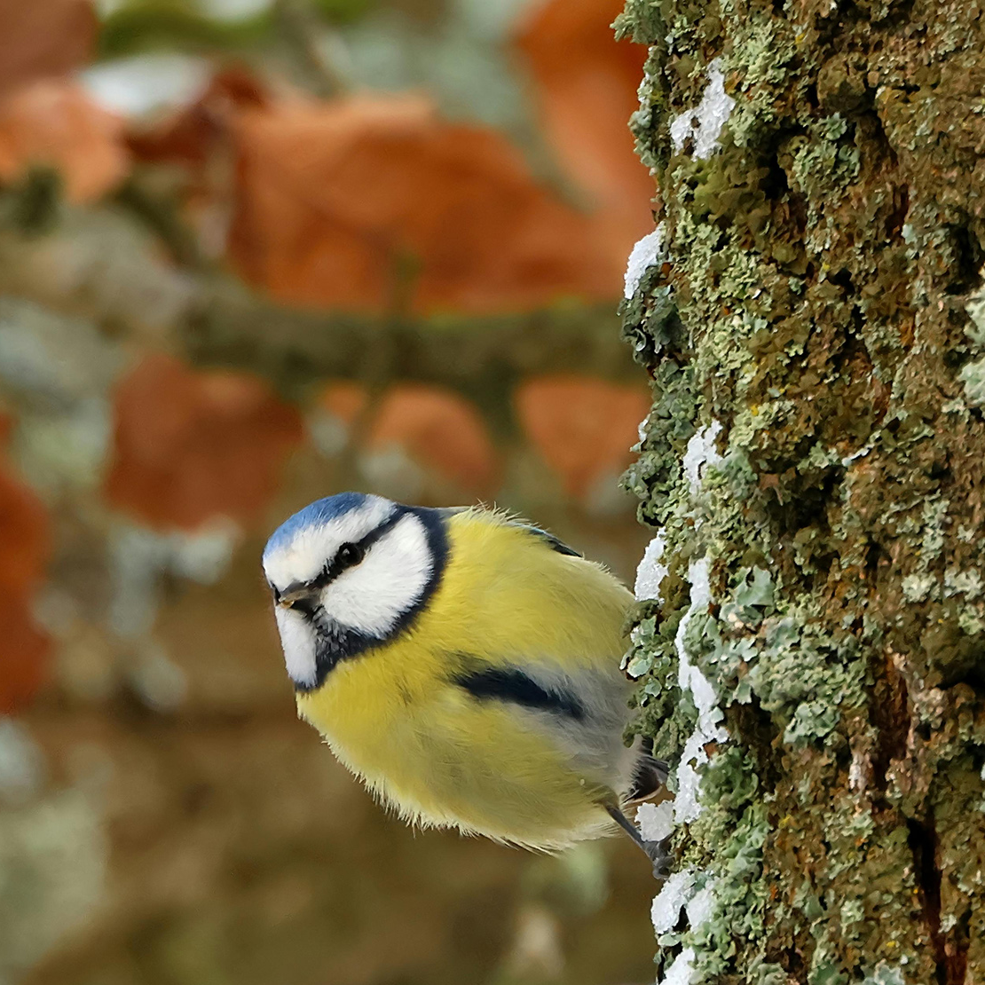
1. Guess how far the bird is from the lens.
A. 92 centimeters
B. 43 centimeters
B
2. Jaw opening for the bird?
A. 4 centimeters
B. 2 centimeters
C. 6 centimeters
C
